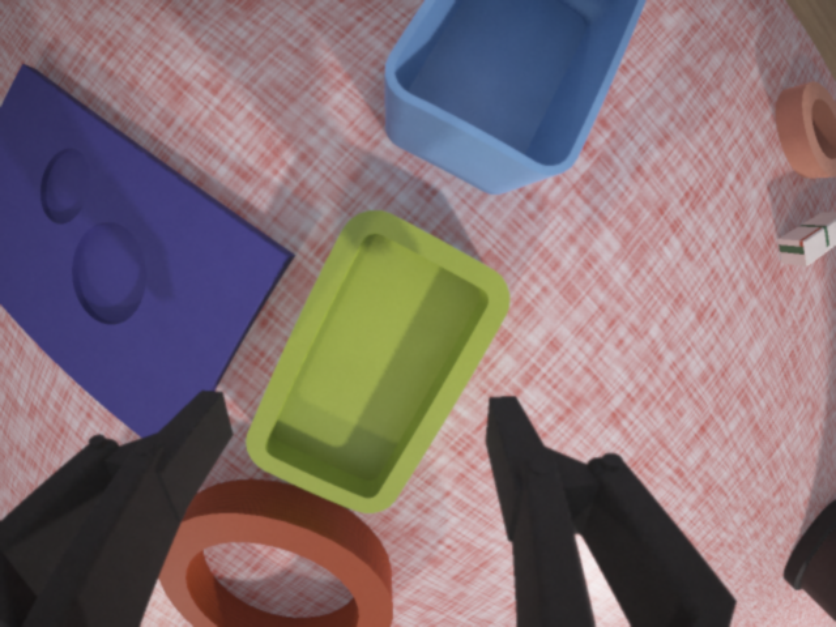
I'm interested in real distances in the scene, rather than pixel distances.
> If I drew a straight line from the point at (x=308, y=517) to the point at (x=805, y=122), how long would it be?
27.9cm
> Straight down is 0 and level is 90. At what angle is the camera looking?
11 deg
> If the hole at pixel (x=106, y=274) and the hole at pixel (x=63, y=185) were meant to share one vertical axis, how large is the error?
4.2cm
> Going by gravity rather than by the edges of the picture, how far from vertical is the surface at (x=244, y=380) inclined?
90 deg
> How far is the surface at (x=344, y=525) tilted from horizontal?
90 deg
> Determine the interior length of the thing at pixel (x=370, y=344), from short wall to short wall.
8.2cm
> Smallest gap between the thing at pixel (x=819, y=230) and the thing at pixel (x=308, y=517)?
23.3cm
